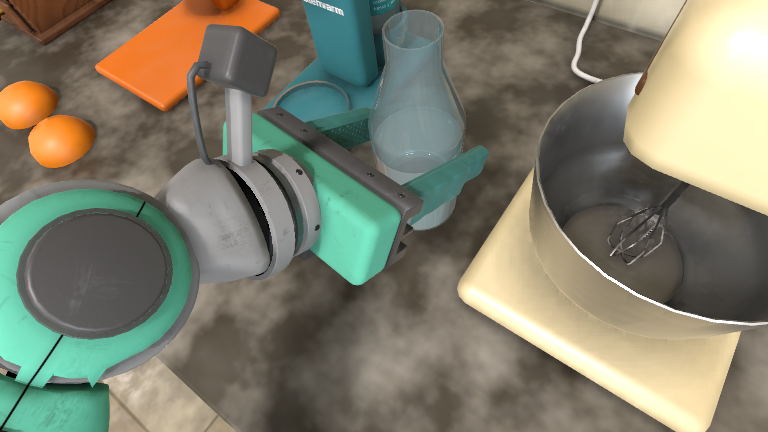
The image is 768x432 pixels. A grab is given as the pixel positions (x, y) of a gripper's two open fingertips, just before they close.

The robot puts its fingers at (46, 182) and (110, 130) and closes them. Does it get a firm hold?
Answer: No

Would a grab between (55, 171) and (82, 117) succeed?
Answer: Yes

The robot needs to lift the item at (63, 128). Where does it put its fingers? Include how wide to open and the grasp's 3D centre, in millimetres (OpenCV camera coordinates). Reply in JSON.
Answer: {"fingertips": [[31, 168], [96, 119]], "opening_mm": 90, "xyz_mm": [-384, -88, 508]}

